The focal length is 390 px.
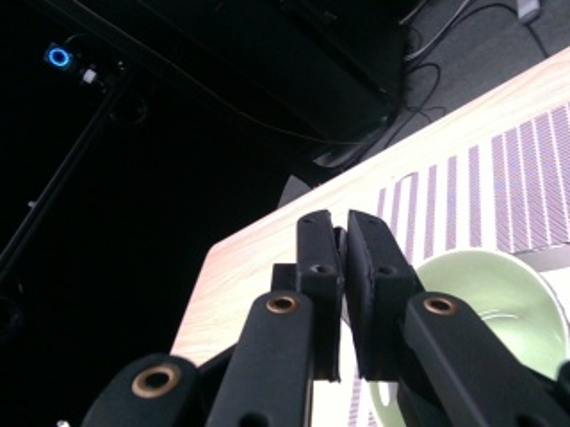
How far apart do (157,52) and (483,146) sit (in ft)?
4.61

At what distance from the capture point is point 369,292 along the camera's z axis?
0.07m

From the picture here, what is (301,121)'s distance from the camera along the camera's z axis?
171.2 cm

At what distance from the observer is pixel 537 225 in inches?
10.70

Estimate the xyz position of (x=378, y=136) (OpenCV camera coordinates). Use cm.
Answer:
(43.8, -36.2, 179.4)

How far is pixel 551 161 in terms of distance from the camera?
0.28 m

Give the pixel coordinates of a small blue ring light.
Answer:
(57, 57)

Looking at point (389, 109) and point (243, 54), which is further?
point (389, 109)

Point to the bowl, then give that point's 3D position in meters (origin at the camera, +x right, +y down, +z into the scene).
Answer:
(492, 308), at (0.133, 0.061, 0.242)

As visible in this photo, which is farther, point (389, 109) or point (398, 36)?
point (398, 36)

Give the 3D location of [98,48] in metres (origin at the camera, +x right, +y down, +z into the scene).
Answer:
(-0.659, -0.585, 1.390)

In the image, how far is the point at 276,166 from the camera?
1.83 meters

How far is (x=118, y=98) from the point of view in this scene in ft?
4.62

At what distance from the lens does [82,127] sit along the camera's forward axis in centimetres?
133.4

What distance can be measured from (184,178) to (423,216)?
128.4cm

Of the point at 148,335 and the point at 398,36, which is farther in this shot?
the point at 398,36

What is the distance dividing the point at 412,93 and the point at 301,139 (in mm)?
550

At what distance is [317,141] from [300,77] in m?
0.32

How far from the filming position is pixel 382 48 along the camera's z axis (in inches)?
69.94
